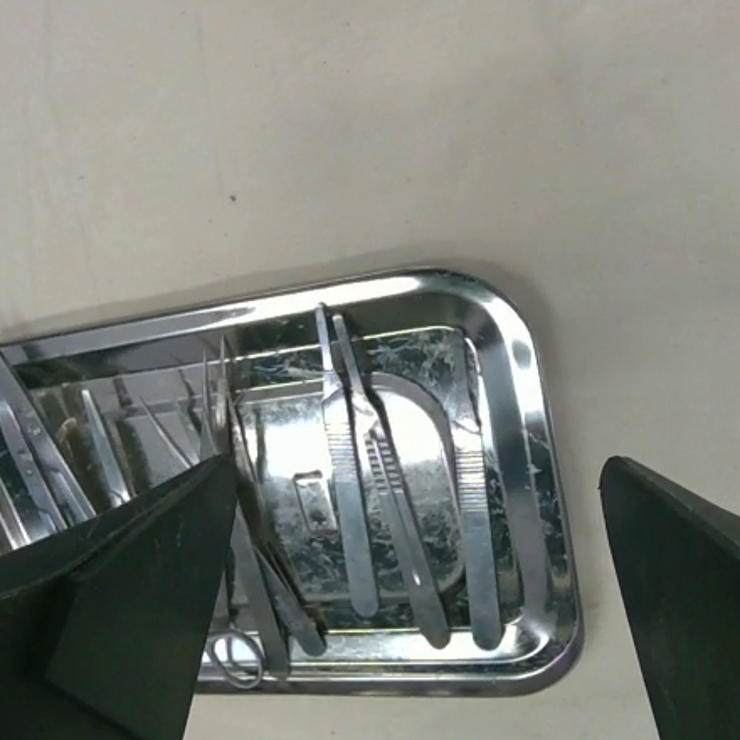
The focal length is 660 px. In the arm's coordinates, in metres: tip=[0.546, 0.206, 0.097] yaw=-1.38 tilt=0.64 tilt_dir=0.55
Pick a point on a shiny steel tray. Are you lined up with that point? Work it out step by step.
Shiny steel tray: at (449, 357)
Going straight down, the gripper lands at: (477, 386)
Error right in the image ≈ -0.009 m
Error up in the image ≈ 0.010 m
Image right, in the arm's axes = (cos(yaw), sin(yaw)) = (cos(-1.38), sin(-1.38)) = (0.190, -0.982)
Image up, in the arm's axes = (-sin(yaw), cos(yaw)) = (0.982, 0.190)
Move = error right × image right + error up × image up = -0.009 × (0.190, -0.982) + 0.010 × (0.982, 0.190) = (0.008, 0.011) m
Goal = tip + move = (0.546, 0.206) + (0.008, 0.011) = (0.554, 0.217) m
Length of the move = √(0.008² + 0.011²) = 0.014 m
Lined up (within 0.02 m)? 0.014 < 0.02, so yes
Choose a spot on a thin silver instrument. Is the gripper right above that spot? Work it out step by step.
Thin silver instrument: at (352, 513)
Going straight down, the gripper lands at: (477, 386)
Error right in the image ≈ -0.046 m
Error up in the image ≈ -0.053 m
Image right, in the arm's axes = (cos(yaw), sin(yaw)) = (cos(-1.38), sin(-1.38)) = (0.190, -0.982)
Image up, in the arm's axes = (-sin(yaw), cos(yaw)) = (0.982, 0.190)
Move = error right × image right + error up × image up = -0.046 × (0.190, -0.982) + (-0.053) × (0.982, 0.190) = (-0.061, 0.035) m
Goal = tip + move = (0.546, 0.206) + (-0.061, 0.035) = (0.485, 0.241) m
Length of the move = √((-0.061)² + 0.035²) = 0.070 m
Lined up (within 0.02 m)? 0.070 ≥ 0.02, so no
